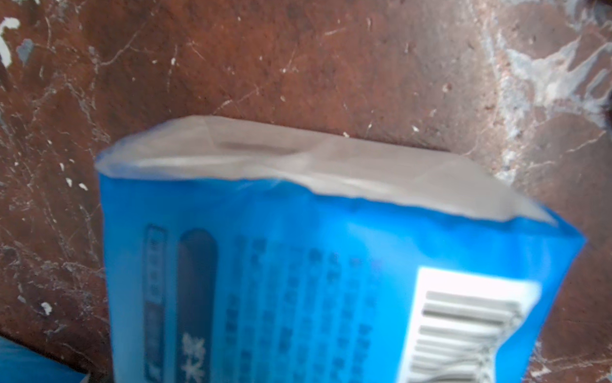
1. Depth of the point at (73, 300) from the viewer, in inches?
5.7 inches
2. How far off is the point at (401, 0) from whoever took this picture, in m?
0.106 meters
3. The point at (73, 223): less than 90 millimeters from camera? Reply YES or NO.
NO
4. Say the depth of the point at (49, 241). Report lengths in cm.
13.7 centimeters
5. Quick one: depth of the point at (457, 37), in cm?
10.8 centimeters
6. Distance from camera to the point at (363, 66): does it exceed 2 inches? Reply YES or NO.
YES
